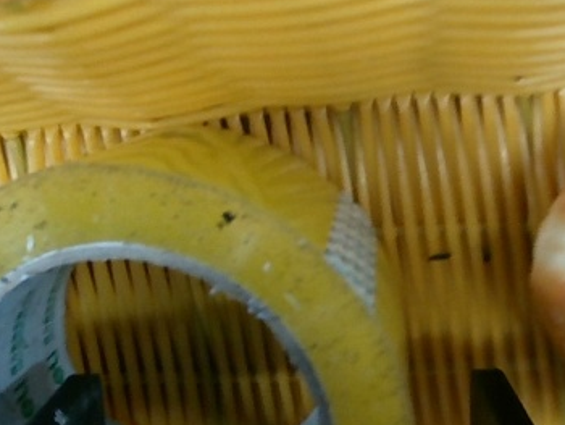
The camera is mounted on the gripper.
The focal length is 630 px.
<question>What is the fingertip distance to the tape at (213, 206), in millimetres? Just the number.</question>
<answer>73</answer>
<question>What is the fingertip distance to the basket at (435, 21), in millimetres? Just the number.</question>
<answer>101</answer>
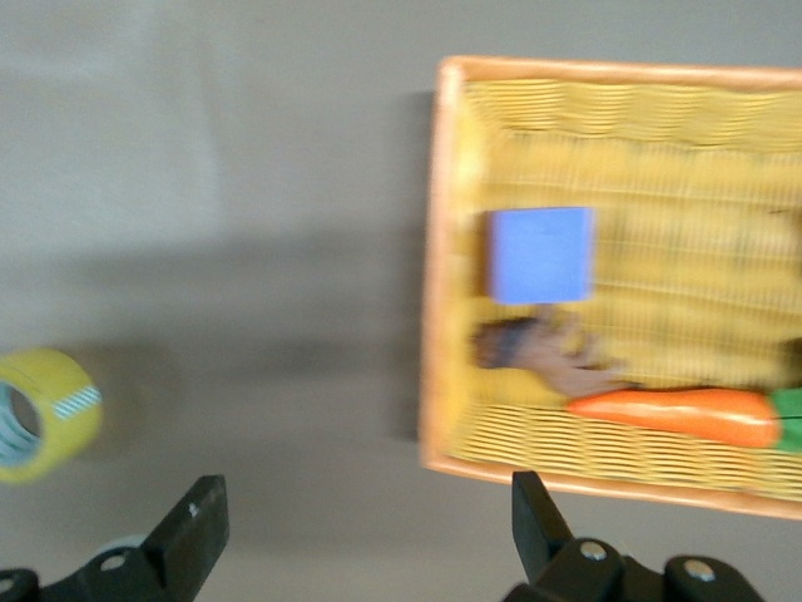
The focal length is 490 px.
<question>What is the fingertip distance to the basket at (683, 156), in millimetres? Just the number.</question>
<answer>336</answer>
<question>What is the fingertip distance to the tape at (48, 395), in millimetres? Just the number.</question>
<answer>375</answer>
